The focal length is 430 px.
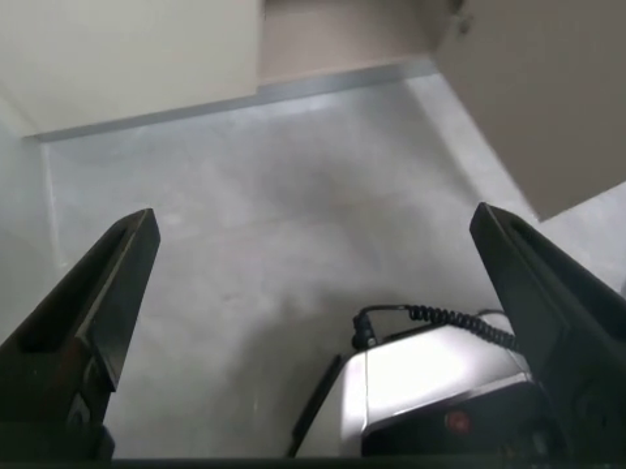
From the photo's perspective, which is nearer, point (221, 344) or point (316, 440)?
point (316, 440)

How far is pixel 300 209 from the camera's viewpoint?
875 millimetres

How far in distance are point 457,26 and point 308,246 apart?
496mm

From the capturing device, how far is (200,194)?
850mm

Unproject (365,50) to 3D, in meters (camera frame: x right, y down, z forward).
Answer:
(0.100, -0.357, 0.833)

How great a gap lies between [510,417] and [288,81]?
25.28 inches

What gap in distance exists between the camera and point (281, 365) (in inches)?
30.15

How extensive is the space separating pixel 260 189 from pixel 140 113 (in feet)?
0.882

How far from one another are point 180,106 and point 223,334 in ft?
1.392

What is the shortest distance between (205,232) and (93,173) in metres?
0.258

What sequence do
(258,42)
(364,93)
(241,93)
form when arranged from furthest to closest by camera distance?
(364,93) > (241,93) > (258,42)

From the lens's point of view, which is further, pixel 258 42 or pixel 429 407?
pixel 258 42

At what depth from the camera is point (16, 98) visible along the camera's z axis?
2.049 ft

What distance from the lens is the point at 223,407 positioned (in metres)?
0.726

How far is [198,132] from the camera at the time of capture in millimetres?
892

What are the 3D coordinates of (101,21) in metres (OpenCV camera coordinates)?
(-0.280, -0.282, 0.543)

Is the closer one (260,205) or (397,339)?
(397,339)

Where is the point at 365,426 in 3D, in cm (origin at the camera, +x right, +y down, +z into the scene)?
(6.5, 24.2, 53.3)

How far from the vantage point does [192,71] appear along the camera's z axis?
26.98 inches

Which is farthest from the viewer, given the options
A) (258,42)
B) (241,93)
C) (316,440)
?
(241,93)

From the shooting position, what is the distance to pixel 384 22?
0.867 m

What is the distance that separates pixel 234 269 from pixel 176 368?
207mm

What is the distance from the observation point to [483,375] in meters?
0.570
